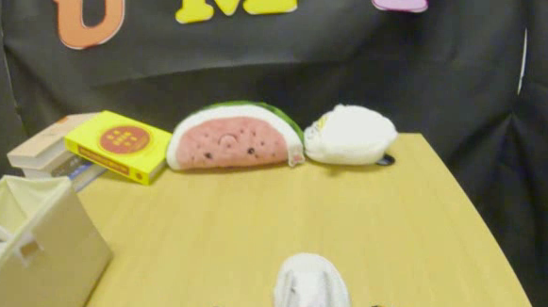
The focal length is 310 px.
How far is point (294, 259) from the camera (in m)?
0.355
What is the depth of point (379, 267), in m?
0.387
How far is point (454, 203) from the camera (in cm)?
50.6
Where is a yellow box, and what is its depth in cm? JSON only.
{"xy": [115, 141], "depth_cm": 61.6}
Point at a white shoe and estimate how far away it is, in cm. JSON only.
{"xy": [312, 301], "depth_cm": 27.7}
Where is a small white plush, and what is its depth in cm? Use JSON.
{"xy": [350, 137], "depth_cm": 58.2}
